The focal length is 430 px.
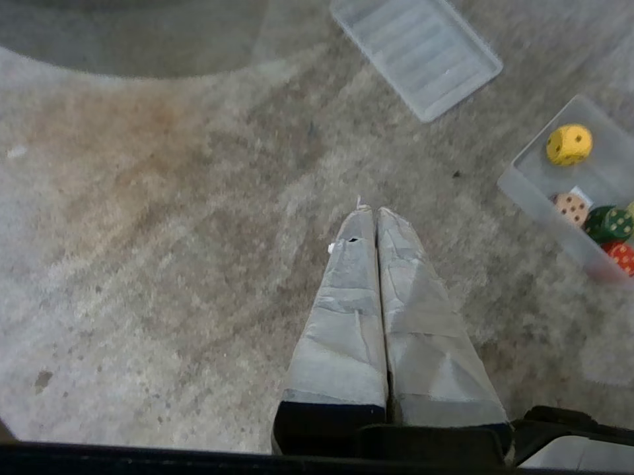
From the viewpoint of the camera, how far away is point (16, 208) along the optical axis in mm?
653

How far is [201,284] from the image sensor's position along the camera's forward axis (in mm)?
636

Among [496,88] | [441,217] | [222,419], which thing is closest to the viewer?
[222,419]

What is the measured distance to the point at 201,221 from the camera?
0.66m

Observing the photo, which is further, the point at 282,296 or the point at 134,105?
the point at 134,105

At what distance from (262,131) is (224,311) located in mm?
290

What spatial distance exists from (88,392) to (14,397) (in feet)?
0.32

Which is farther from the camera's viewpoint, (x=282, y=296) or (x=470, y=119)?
(x=470, y=119)

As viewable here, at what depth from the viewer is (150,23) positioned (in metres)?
0.73

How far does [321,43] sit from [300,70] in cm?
6.5

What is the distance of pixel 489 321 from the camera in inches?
25.20

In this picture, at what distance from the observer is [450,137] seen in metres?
0.70

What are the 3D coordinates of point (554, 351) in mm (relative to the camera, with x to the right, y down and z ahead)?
(363, 174, 633)

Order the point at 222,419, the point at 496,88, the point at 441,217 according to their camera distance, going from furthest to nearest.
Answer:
the point at 496,88 → the point at 441,217 → the point at 222,419

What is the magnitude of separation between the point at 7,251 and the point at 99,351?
0.667ft

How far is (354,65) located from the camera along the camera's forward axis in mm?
728

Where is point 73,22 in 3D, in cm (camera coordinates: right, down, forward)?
(-40.3, -35.7, 72.7)

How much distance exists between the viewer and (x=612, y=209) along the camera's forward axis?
62.9 centimetres

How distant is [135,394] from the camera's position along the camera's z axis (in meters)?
0.60

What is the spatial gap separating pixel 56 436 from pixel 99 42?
60.7cm

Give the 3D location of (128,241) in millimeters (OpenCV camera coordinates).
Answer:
(-280, 7, 646)

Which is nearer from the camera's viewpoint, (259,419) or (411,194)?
(259,419)

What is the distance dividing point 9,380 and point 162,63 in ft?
1.73
